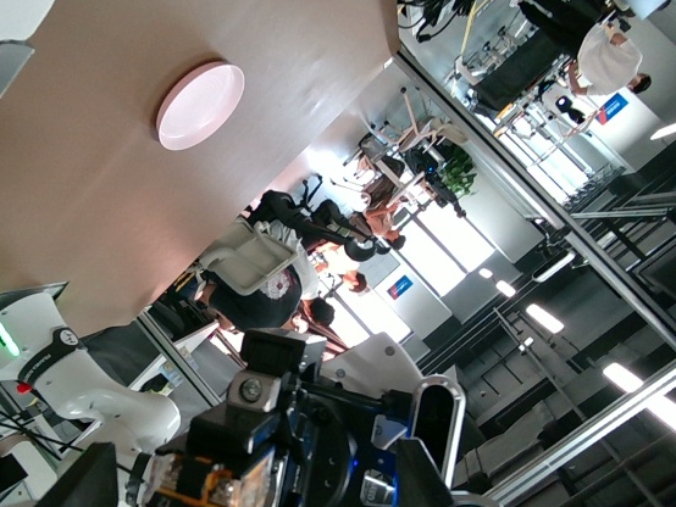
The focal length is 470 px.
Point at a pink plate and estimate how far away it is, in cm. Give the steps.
Pixel: (201, 102)
Opposite edges: (160, 143), (236, 67)
Size in pixels = √((236 - 160)² + (143 - 67)²) = 107 px
Actual size ≈ 18.1 cm
Depth = focal length × actual size / size in pixels = 470 × 18.1 / 107 = 79.5 cm
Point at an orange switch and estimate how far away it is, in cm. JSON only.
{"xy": [215, 501], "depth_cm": 13.7}
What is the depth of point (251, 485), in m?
0.159
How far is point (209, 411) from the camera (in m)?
0.164
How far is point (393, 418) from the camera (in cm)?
27.1
